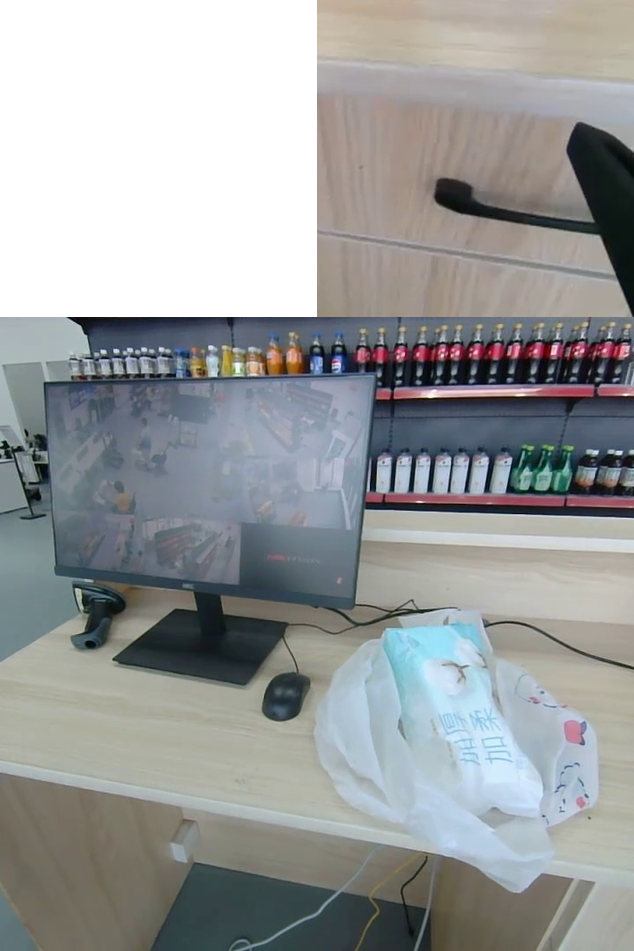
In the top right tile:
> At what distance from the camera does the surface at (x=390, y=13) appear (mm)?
253 mm
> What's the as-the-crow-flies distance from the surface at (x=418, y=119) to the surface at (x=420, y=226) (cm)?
9.4 cm
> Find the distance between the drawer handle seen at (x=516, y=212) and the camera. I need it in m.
0.270 m
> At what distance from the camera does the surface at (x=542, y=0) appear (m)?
0.280 m
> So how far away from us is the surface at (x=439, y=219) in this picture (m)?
0.290 m
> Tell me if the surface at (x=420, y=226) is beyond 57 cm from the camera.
No
